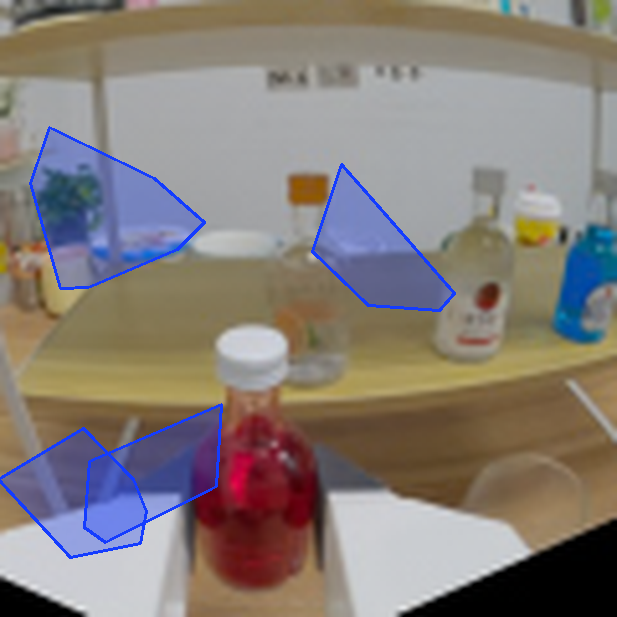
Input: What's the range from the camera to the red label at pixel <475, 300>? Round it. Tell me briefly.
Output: 0.21 meters from the camera.
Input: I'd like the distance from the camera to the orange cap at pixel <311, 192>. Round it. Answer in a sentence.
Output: It's about 0.19 meters away.
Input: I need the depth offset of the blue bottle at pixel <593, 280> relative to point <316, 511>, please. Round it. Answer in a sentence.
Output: The blue bottle at pixel <593, 280> sits 0.10 meters further back.
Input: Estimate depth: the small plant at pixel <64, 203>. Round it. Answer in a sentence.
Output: That's 1.20 meters.
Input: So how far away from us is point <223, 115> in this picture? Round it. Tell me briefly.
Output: Looks like 1.80 meters.
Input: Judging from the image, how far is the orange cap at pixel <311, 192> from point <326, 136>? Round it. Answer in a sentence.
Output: It comes to 1.84 meters.
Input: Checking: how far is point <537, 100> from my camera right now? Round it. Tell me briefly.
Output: About 1.90 meters from the camera.
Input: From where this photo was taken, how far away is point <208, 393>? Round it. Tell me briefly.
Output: Roughly 0.21 meters from the viewpoint.
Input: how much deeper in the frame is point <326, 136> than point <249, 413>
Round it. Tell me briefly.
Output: By about 1.78 meters.
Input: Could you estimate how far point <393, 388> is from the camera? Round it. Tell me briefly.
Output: Somewhere near 0.21 meters.
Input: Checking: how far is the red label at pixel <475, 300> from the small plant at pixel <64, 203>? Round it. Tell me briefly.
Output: roughly 1.33 meters
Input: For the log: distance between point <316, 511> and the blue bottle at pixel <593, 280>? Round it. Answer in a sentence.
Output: That's roughly 0.20 meters.
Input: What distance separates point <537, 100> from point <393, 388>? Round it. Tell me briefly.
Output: Estimated: 2.30 meters.
